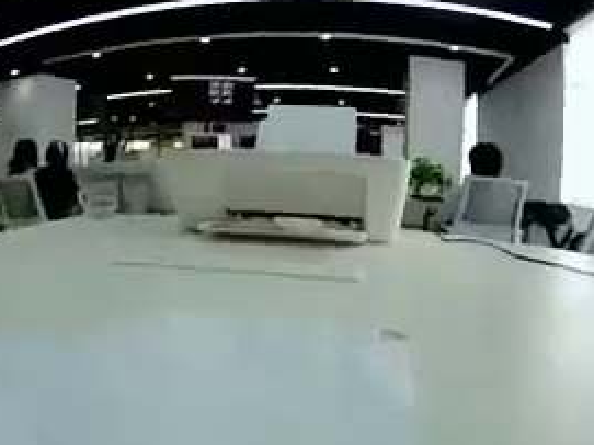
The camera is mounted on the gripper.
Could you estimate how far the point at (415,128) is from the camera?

547.5 cm

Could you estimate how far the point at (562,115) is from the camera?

390.8 cm

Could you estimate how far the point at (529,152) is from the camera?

470.9 cm

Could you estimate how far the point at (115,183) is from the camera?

110.7 cm

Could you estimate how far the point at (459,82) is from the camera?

540.5 cm

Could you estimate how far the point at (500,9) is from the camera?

381.5 cm

